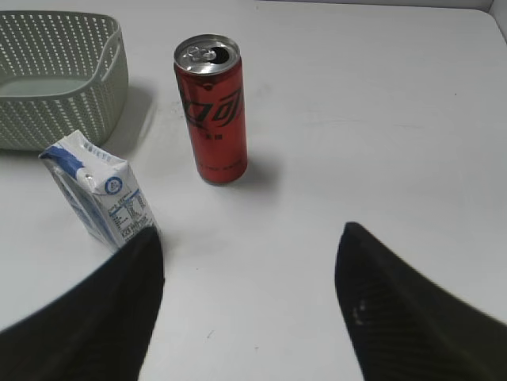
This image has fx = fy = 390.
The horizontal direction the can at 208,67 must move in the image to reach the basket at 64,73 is left.
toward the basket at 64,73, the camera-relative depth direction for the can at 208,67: farther
